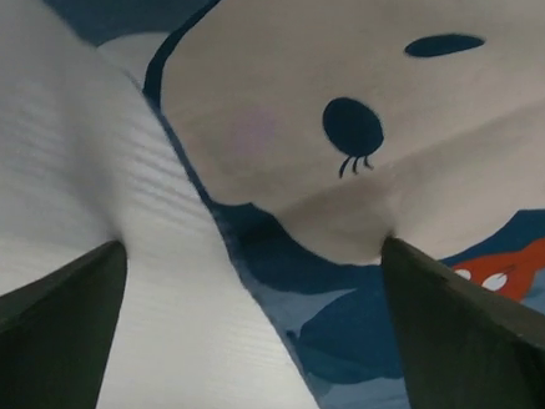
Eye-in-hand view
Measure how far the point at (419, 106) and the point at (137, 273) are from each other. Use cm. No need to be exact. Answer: About 10 cm.
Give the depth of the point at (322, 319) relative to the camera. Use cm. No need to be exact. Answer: That's 18 cm.
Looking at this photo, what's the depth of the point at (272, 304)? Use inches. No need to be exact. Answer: That's 7 in.
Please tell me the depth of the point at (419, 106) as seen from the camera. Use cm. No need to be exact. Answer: The point at (419, 106) sits about 12 cm away.
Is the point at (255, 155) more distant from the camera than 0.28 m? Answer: No
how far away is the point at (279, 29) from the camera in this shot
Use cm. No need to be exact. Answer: About 10 cm from the camera.
